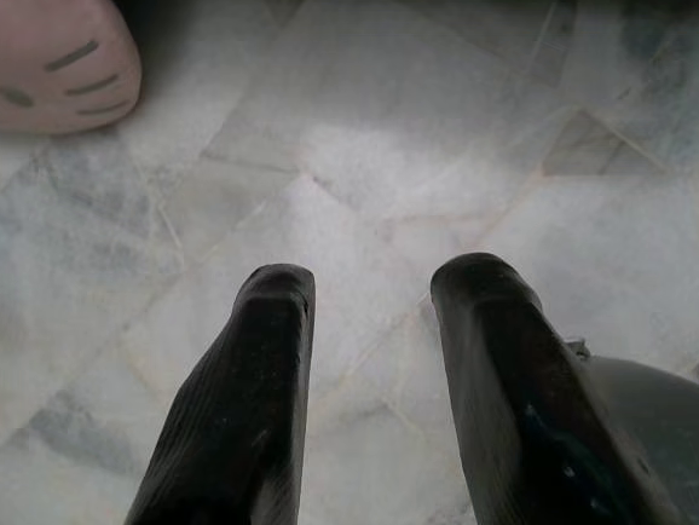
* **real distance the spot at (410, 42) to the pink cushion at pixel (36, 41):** 45.5 cm
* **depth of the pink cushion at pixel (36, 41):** 54.5 cm
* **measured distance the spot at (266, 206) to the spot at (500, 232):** 31.3 cm
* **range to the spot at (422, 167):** 64.9 cm
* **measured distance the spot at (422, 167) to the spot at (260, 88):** 25.8 cm
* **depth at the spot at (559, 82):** 63.0 cm
